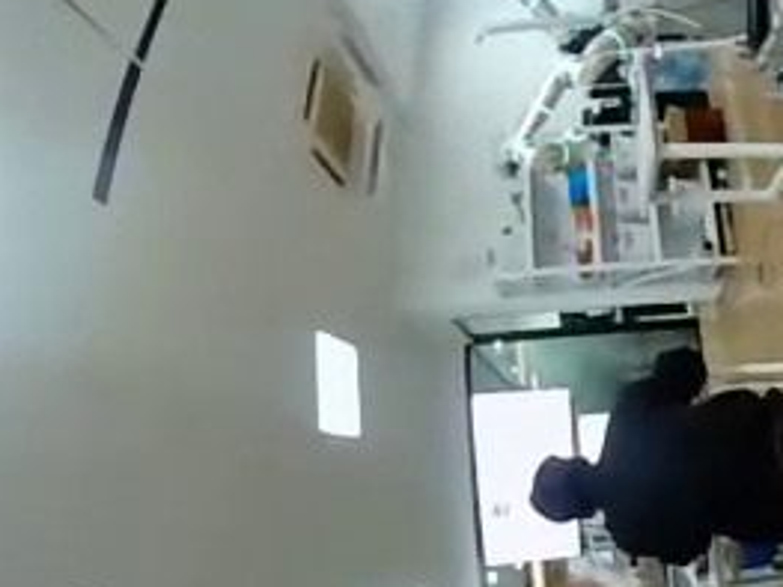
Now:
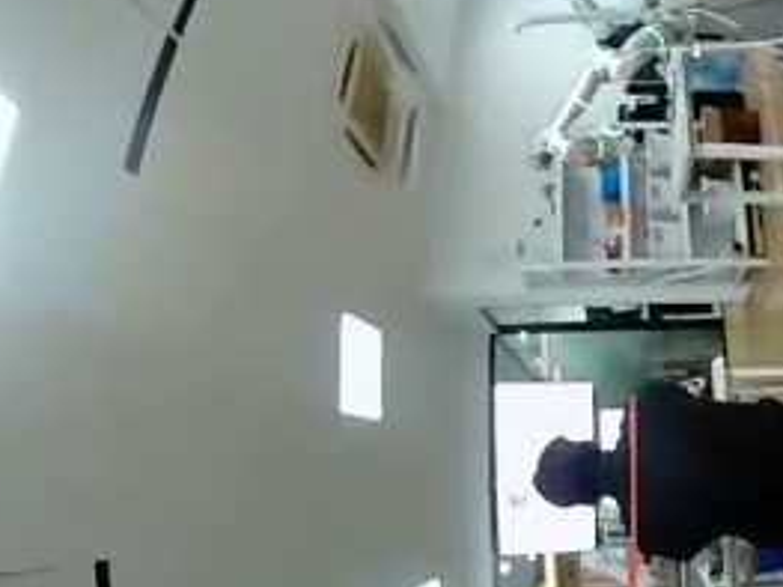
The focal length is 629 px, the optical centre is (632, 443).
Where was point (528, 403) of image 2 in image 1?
[506, 412]
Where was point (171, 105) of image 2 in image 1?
[137, 131]
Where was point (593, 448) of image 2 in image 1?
[582, 462]
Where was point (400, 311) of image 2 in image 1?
[374, 326]
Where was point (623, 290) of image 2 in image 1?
[596, 294]
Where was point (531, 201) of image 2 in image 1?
[499, 209]
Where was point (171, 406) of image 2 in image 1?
[151, 434]
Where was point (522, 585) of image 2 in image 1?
out of view
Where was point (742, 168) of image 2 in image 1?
[709, 166]
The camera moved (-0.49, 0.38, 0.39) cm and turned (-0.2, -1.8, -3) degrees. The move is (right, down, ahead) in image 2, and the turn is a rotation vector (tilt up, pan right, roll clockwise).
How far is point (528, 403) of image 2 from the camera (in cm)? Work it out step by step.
Match in image 1: (506, 412)
Lens distortion: small
Corrected for the turn = (506, 412) rotated by (0.2, 1.8, 3) degrees = (528, 404)
Parallax in y = 404 − 403 = 1 px, too small to triangulate
Depth by eye ≈ 216.6 cm
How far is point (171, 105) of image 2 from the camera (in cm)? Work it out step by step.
Match in image 1: (137, 131)
Lens distortion: too large to triangulate
Depth by eye ≈ 156.3 cm
